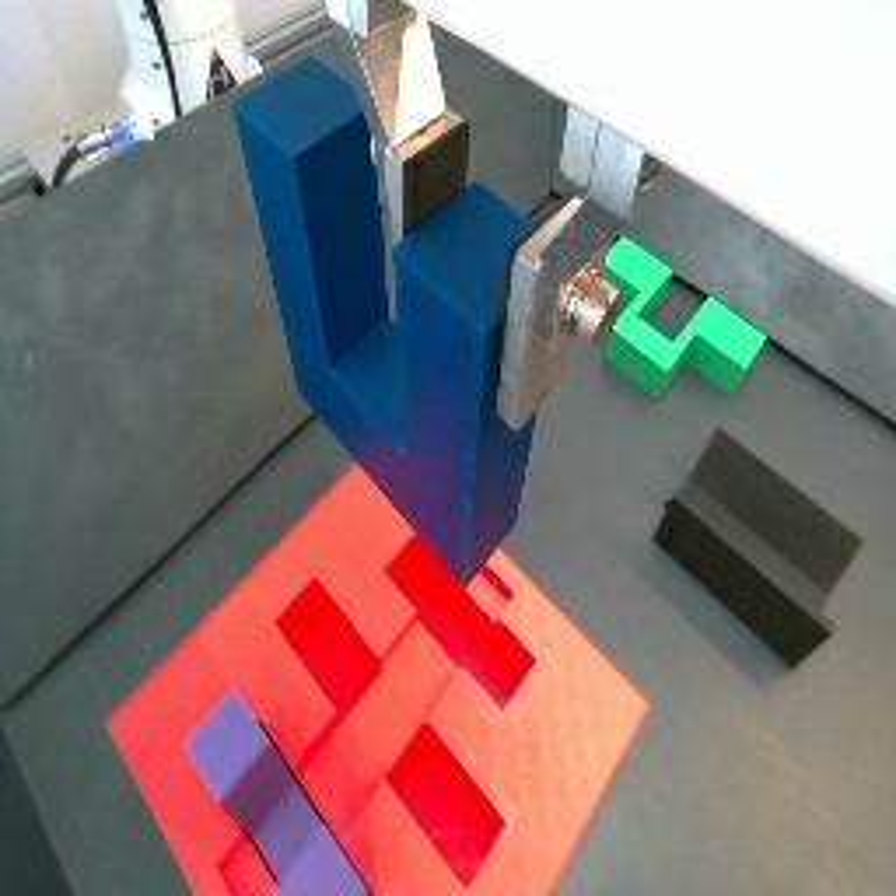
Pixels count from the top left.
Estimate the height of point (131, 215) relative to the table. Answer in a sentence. Measured up from the table, point (131, 215) is at 138 mm.
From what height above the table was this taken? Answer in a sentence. The camera is 385 mm above the table.
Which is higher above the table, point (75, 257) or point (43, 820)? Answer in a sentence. The one that's higher is point (75, 257).
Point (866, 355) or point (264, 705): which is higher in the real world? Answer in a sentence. The one that's higher is point (264, 705).
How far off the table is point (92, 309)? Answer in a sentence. Measured up from the table, point (92, 309) is at 114 mm.
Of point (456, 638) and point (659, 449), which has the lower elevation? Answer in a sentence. The one that's lower is point (659, 449).
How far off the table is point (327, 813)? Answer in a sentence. Point (327, 813) is 44 mm above the table.
